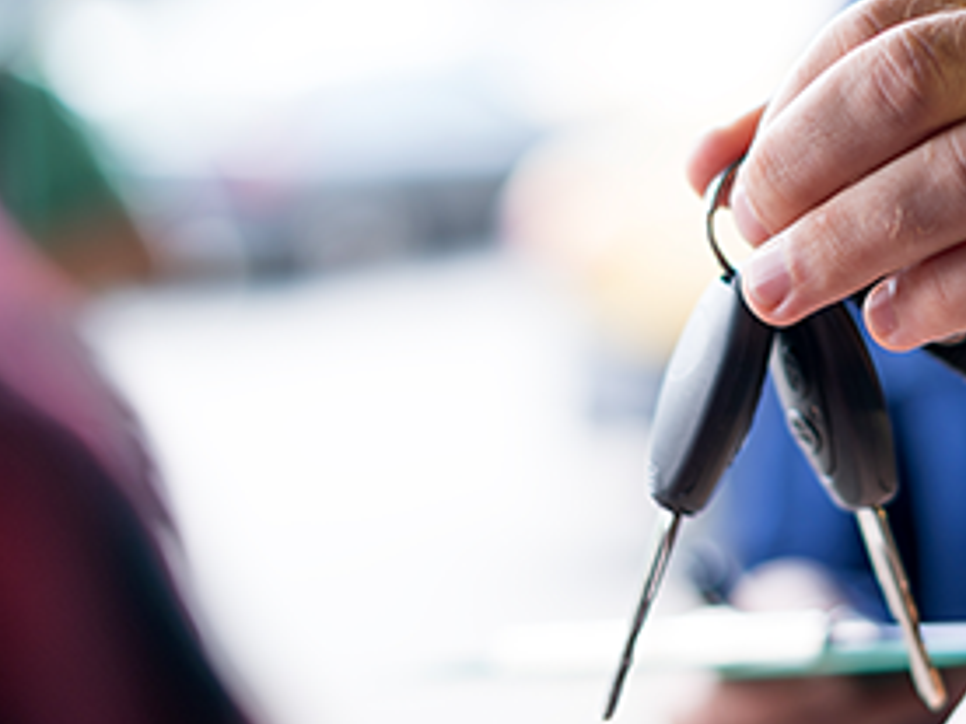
Physically, the black car key at <701, 424> is about 10.8 centimetres in length.
Side to side, the width of the black car key at <701, 424> is about 1.8 centimetres.
